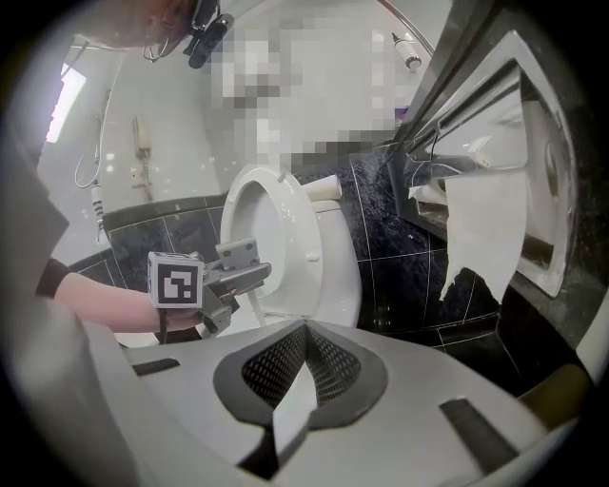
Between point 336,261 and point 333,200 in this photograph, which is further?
point 333,200

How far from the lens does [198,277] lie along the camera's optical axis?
0.161 meters

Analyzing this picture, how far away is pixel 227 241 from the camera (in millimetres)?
414

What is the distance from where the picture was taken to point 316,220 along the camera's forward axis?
0.982ft

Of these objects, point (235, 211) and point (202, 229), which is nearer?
point (235, 211)

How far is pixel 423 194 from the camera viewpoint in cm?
19.3

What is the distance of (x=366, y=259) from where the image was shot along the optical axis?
0.542m

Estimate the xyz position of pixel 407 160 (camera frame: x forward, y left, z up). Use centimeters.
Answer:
(24.8, -22.2, 19.0)

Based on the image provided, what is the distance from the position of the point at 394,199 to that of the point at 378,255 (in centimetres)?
21.5

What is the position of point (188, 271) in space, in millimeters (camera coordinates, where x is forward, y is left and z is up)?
(153, 150, -32)

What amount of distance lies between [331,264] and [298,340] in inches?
12.29

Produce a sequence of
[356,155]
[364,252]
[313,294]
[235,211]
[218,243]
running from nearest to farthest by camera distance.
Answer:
[313,294] → [235,211] → [356,155] → [364,252] → [218,243]

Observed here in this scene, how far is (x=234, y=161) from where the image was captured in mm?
624

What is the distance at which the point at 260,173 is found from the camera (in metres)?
0.355

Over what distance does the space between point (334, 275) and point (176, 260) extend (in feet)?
1.169

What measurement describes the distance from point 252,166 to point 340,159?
1.000 ft

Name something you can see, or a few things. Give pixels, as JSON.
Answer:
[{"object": "thin white shaft", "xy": [255, 304]}]

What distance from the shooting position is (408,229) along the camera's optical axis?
0.449m
